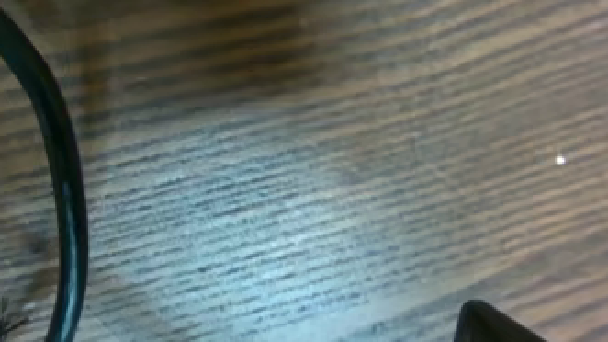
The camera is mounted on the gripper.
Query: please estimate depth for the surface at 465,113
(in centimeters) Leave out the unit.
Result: 12.5
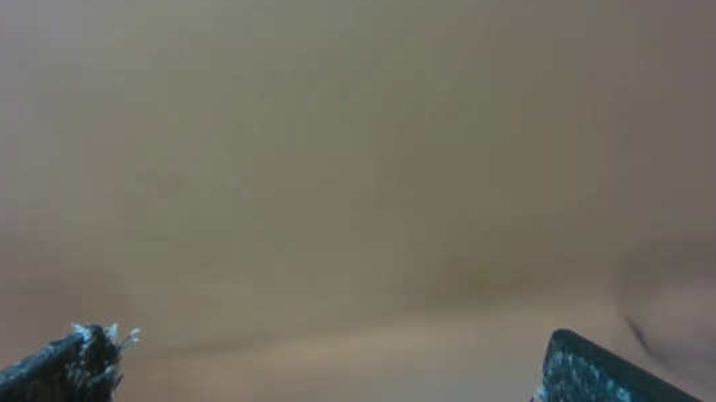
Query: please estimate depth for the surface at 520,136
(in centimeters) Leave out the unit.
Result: 46.0
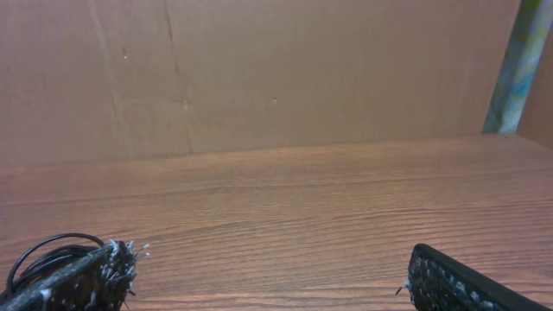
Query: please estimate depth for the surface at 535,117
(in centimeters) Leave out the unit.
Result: 59.1
